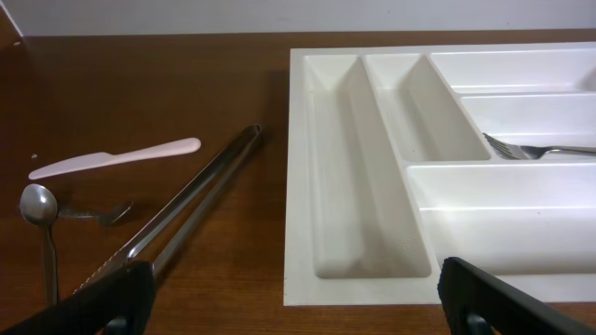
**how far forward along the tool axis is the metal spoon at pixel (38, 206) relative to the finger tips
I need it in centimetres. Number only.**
15.3

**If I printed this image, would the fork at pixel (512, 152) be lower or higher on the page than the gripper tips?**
Higher

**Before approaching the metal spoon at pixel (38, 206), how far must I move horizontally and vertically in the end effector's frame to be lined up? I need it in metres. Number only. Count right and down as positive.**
[-0.232, 0.076]

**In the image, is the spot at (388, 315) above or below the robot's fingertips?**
Below

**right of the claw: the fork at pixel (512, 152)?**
Yes

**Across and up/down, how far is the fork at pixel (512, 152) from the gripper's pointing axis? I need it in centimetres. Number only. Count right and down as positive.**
[23.1, 5.5]

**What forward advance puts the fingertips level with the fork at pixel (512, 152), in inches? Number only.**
9.0

